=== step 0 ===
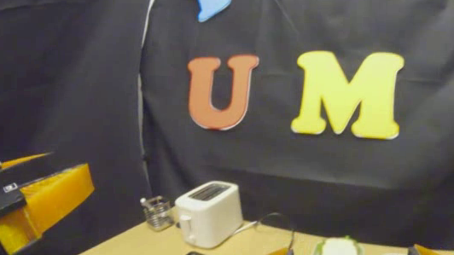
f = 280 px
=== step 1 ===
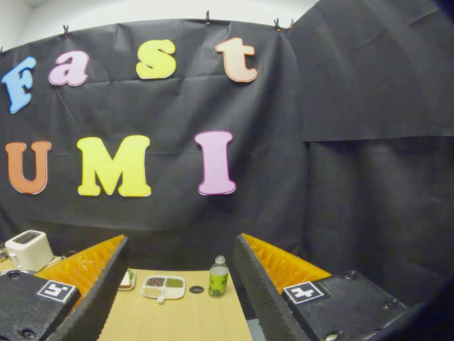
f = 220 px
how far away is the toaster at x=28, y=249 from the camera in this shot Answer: 50.9 cm
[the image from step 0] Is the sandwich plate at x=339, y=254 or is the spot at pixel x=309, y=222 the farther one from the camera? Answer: the spot at pixel x=309, y=222
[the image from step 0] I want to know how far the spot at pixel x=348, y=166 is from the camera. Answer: 83.3 cm
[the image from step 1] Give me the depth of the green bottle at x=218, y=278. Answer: 61.1 cm
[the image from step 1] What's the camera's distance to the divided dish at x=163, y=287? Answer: 66.9 cm
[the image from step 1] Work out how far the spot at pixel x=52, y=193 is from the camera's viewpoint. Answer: 76.9 cm
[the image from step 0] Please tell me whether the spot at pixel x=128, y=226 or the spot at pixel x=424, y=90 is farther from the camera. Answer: the spot at pixel x=128, y=226
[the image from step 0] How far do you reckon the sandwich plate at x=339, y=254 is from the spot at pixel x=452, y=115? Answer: 59.5 cm
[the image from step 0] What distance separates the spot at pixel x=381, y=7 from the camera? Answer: 74.8 cm
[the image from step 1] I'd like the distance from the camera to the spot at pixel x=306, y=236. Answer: 97.5 cm
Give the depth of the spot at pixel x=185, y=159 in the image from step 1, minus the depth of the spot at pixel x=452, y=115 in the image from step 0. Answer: 29.7 cm
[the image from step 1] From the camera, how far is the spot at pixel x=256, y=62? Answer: 96.7 cm
